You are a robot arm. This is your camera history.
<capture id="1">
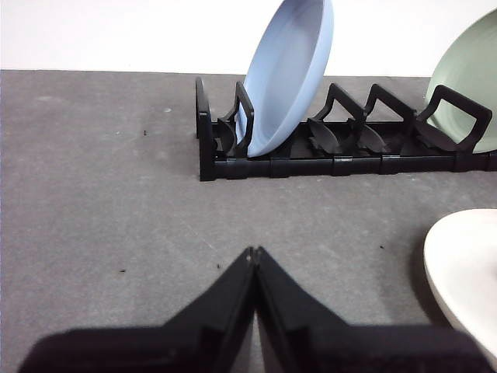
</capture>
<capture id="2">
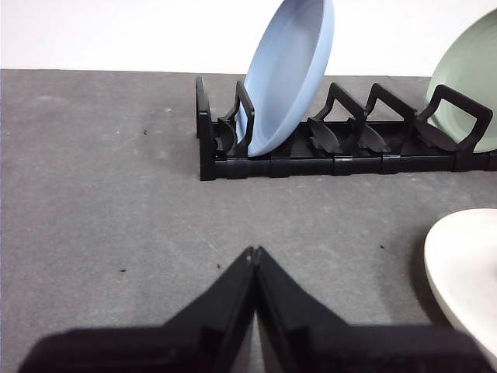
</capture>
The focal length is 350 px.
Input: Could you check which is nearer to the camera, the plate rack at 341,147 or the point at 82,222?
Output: point at 82,222
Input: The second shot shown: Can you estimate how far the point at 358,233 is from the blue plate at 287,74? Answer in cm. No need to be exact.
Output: 20
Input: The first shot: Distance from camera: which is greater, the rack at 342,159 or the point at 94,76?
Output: point at 94,76
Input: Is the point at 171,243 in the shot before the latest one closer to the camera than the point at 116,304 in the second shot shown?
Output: No
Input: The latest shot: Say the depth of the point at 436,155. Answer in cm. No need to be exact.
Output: 43
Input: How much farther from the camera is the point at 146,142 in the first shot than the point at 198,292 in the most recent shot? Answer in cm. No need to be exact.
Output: 19
